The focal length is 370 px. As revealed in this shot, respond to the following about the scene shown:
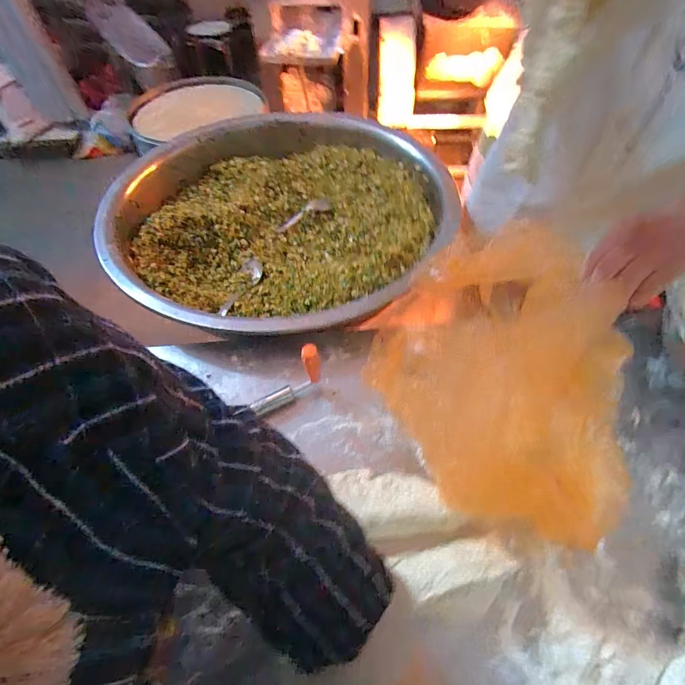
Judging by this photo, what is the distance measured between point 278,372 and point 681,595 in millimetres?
586

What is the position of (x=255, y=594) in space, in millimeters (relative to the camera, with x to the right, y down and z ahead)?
(-66, 190, 281)

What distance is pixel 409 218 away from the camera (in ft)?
2.694

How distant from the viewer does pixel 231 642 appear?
41.8 centimetres

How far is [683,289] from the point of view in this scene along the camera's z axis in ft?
1.794

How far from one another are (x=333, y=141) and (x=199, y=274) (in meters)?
0.517

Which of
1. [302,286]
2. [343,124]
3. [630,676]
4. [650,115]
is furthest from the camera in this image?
[343,124]

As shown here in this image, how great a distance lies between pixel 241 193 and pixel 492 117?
38.43 inches

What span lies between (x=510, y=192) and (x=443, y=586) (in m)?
0.613

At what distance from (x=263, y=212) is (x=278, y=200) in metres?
0.052

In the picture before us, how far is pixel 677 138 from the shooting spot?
494 millimetres

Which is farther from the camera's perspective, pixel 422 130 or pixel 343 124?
pixel 422 130

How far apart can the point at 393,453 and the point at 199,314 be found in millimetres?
361

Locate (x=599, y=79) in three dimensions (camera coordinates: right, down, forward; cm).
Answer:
(31.6, -32.3, 46.0)

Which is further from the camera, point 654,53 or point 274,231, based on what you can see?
point 274,231

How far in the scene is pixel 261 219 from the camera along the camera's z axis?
0.869 m

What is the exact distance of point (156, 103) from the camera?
1702mm

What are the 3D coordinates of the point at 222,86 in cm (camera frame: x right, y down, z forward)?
(-50.7, -107.9, 157.5)

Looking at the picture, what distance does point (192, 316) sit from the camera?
584mm

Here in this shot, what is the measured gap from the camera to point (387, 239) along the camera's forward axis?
840mm

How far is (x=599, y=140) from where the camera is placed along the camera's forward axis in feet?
1.727

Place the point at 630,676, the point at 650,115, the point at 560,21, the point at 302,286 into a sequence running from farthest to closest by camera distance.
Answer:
the point at 302,286, the point at 650,115, the point at 630,676, the point at 560,21

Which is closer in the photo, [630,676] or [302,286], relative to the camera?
[630,676]
